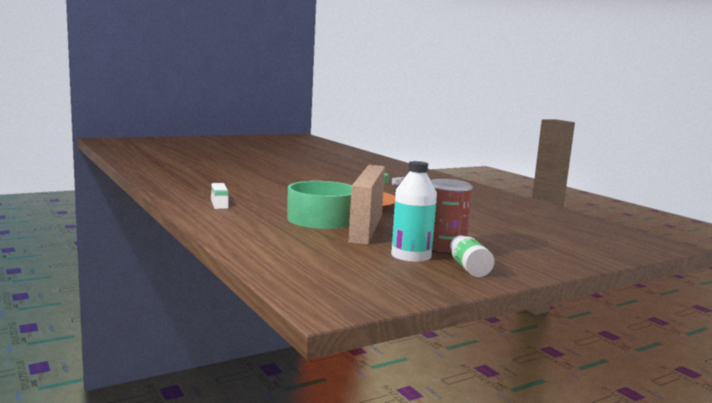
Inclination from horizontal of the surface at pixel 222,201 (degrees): 90
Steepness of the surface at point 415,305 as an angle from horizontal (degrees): 0
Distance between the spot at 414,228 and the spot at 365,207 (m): 0.105
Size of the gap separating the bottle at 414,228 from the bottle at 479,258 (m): 0.028
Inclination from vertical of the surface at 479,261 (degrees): 0
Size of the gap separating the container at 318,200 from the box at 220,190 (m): 0.123
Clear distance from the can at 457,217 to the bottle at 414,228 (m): 0.007
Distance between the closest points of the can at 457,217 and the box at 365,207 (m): 0.086
